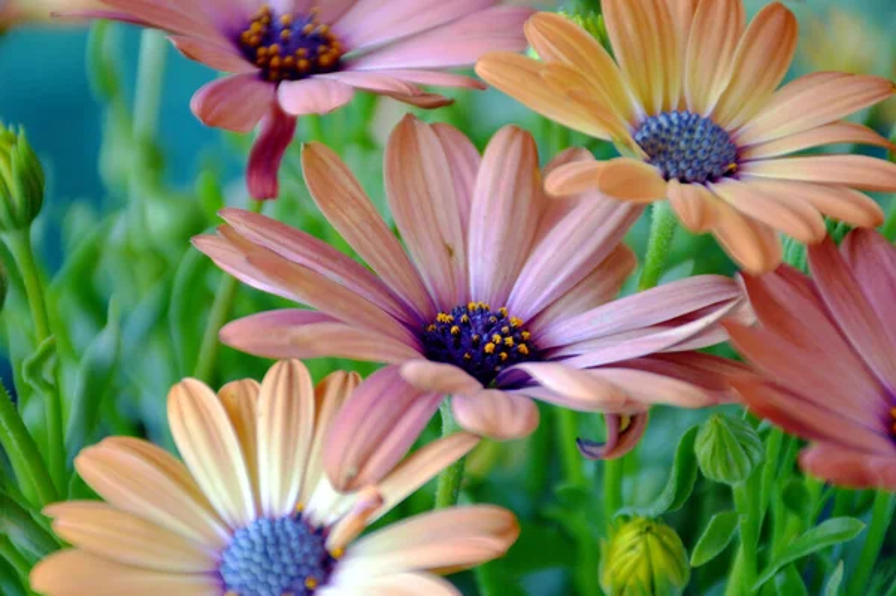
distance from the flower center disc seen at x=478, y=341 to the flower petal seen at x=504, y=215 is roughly 0.6 inches
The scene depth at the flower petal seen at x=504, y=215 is 7.6 inches.
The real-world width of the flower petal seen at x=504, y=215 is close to 0.3 inches.
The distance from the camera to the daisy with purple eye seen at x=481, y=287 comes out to 7.9 inches.
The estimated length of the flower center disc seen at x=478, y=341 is 0.5 inches.
